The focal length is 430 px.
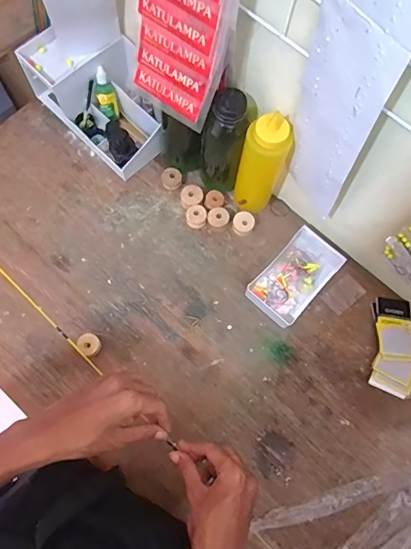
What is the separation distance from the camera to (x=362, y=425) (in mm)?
607

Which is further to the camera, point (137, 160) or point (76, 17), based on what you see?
point (137, 160)

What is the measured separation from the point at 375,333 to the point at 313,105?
0.348 meters

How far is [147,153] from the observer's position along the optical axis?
68.0 centimetres

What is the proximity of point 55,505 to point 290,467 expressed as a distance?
31.6 centimetres

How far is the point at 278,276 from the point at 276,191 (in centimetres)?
14.5

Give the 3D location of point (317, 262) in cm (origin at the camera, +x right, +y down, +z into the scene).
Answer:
(17.2, -1.8, 66.5)

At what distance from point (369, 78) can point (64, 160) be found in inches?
19.68

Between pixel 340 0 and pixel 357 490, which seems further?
pixel 357 490

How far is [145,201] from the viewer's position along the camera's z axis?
2.287 feet

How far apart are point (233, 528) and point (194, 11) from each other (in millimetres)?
513

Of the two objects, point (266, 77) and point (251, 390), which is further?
point (251, 390)

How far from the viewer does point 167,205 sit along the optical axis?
69.8 centimetres

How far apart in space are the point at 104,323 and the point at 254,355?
0.741 ft

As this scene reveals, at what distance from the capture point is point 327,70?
16.72 inches

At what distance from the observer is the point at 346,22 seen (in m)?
0.372

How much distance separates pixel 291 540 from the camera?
0.570 m

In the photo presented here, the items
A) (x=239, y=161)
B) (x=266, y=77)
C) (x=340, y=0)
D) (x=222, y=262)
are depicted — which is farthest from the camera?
(x=222, y=262)

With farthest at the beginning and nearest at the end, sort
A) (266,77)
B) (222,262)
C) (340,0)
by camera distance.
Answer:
(222,262) → (266,77) → (340,0)

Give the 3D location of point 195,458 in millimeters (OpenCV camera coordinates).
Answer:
(-12, 215, 508)

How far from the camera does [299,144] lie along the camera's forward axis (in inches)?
22.01

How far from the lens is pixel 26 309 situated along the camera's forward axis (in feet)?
2.095

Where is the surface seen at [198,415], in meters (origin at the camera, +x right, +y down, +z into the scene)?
(-0.009, 0.196, 0.604)
